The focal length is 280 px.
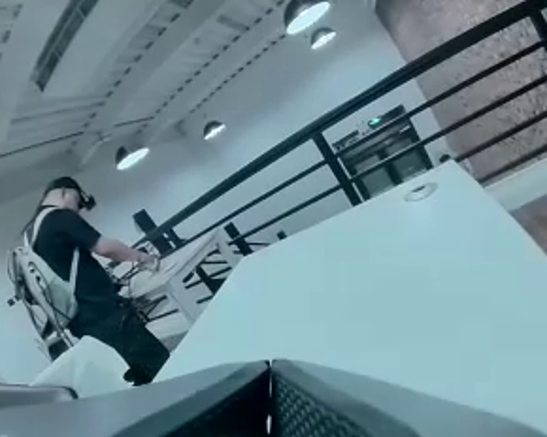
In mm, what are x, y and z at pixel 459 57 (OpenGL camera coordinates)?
(2013, 1768, -2544)

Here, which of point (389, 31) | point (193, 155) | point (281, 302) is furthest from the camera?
point (193, 155)

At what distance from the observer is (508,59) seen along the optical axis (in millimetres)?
1093

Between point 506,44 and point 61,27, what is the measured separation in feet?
11.476

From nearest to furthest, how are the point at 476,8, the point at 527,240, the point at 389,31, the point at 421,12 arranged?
1. the point at 527,240
2. the point at 476,8
3. the point at 421,12
4. the point at 389,31

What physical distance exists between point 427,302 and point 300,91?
5902 mm

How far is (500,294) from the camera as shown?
0.215 meters

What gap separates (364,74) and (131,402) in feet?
20.105

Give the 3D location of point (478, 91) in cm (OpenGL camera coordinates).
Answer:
(220.0, 138.5, -254.2)

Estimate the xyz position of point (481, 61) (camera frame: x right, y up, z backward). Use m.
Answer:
(1.929, 1.475, -2.106)

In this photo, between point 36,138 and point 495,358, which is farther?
point 36,138

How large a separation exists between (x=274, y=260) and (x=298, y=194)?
5.029m

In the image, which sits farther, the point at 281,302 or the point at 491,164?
the point at 491,164

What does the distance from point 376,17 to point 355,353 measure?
20.607 feet

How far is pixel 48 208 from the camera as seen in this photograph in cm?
111.6

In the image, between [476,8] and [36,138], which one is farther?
[36,138]

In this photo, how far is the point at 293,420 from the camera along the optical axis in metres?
0.076

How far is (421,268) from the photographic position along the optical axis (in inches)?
12.75

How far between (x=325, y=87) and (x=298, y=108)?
0.678 meters

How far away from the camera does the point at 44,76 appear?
2.031 metres

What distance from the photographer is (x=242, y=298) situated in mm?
568

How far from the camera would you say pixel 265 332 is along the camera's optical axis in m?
0.412

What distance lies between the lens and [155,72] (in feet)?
10.679
